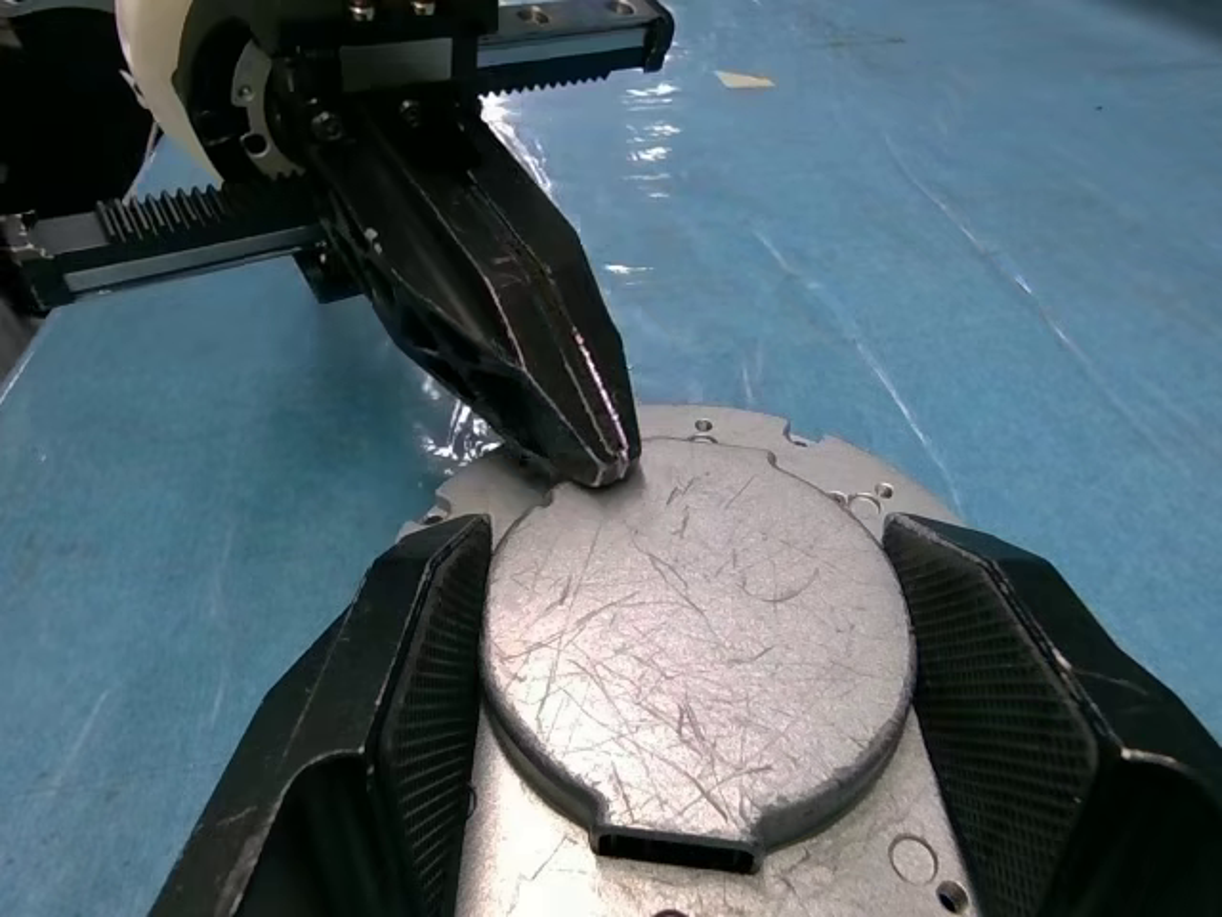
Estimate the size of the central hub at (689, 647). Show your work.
Actual size ≈ 5.0 cm
Edges: (546, 504), (847, 805)
Size in the image = √((847 − 546)² + (805 − 504)²) = 426 px
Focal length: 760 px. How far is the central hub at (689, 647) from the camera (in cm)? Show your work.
Depth = focal length × actual size ÷ size in the image = 760 × 5.0 ÷ 426 = 8.9 cm
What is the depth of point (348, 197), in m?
0.112
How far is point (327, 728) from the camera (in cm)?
6.1
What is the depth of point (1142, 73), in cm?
34.8
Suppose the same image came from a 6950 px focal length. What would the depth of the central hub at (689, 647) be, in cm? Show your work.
Depth = focal length × actual size ÷ size in the image = 6950 × 5.0 ÷ 426 = 81.6 cm
